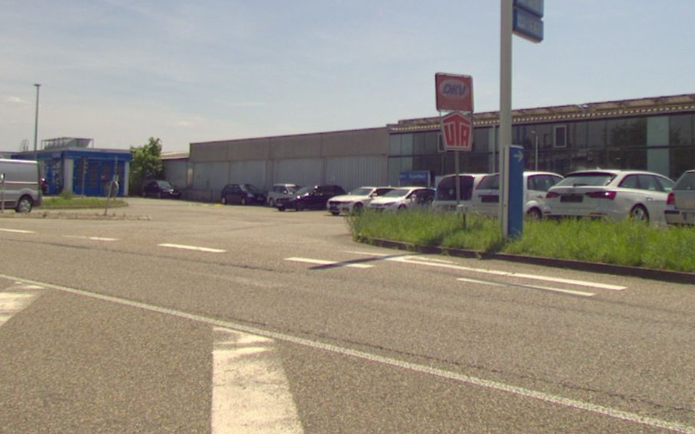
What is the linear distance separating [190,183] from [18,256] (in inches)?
2083

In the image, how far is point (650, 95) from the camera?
104 feet

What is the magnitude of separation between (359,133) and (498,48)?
31063mm

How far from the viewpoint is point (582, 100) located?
33.9 m

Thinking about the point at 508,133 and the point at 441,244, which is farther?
the point at 508,133

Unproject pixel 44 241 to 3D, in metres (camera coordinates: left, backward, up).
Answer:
(5.37, -13.57, -0.41)

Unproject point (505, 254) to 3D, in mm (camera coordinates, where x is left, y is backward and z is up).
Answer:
(-2239, -11043, -505)

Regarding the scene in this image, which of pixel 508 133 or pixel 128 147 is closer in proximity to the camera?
pixel 508 133

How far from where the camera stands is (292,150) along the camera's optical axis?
5072cm

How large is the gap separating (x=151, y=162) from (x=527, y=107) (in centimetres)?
3888

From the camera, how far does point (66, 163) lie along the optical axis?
61.3 m

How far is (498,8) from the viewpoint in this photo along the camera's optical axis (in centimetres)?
1436

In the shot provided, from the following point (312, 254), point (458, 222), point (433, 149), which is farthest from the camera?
point (433, 149)

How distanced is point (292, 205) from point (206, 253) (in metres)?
30.9

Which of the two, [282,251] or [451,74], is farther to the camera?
[451,74]

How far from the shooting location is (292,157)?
51.0 metres

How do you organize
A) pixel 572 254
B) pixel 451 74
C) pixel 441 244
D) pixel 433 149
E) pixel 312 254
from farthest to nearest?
pixel 433 149 > pixel 451 74 > pixel 441 244 > pixel 312 254 > pixel 572 254

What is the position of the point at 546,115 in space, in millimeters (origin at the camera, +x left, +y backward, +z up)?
(-8987, -34641, 4464)

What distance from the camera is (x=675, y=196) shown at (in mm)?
14863

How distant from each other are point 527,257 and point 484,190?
25.1 ft

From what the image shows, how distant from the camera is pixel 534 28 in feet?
49.7

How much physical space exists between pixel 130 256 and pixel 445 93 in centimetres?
789

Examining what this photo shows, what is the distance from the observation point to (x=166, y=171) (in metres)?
65.8
